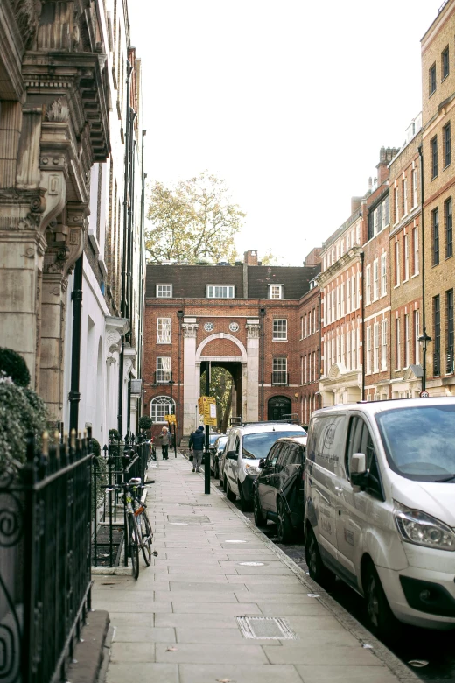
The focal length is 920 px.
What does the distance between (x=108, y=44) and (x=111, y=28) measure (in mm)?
2081

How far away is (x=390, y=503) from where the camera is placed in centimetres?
738

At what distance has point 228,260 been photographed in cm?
7950

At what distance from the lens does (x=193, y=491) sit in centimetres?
2698

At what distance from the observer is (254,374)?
77.4 m

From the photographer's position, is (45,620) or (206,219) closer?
(45,620)

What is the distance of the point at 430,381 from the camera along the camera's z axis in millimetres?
40343

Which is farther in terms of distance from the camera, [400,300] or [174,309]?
[174,309]

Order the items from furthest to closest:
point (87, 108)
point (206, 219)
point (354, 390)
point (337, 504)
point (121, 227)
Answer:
point (206, 219), point (354, 390), point (121, 227), point (87, 108), point (337, 504)

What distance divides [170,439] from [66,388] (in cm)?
5127

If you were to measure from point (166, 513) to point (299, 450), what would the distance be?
6.05m

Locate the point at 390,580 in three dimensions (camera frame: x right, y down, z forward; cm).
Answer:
(126, 186, 715)

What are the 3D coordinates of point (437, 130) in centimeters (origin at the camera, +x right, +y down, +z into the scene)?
(935, -943, 4119)

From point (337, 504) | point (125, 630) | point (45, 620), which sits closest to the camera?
point (45, 620)

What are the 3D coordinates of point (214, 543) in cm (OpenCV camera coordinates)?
(-20, 312, 1426)

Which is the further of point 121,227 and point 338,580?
point 121,227

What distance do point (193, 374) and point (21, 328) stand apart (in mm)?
67243

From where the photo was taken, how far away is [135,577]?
33.4ft

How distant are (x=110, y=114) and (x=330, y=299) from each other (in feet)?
156

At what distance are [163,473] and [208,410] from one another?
9.36m

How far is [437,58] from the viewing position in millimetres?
41819

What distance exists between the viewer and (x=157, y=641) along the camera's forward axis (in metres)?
7.13

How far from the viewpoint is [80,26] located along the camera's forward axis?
11.6 metres
